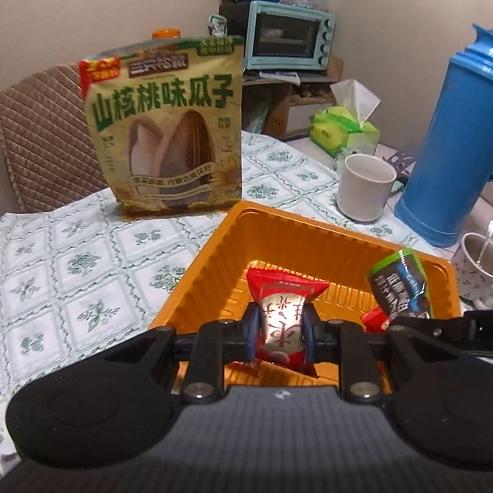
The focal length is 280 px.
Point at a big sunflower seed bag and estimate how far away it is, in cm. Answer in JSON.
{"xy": [165, 133], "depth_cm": 30.0}
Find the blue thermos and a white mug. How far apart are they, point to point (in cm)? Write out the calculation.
Blue thermos: at (464, 144), depth ≈ 32.4 cm
White mug: at (366, 186), depth ≈ 39.0 cm
Offset in the image plane ≈ 15.1 cm
Depth offset = 39.0 - 32.4 = 6.6 cm
Distance = √(offset in the image plane² + depth offset²) = √(15.1² + 6.6²) = 16.5 cm
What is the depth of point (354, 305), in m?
0.32
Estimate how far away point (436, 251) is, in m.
0.40
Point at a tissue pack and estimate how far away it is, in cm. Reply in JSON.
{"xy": [343, 125], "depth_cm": 55.8}
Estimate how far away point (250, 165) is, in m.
0.53
